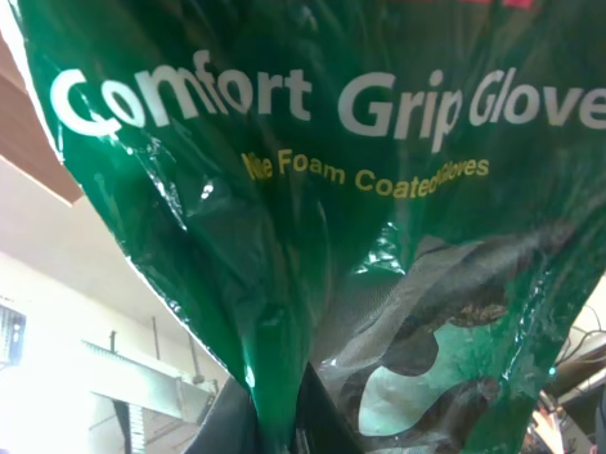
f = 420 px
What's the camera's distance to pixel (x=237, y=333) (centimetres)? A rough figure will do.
about 7 cm

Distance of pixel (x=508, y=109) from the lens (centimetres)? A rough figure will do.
about 8 cm

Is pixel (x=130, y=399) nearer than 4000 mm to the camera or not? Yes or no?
yes

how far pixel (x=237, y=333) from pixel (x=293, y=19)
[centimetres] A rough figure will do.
about 5 cm

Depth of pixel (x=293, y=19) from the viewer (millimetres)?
about 61 mm

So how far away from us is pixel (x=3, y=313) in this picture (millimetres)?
about 1937 mm

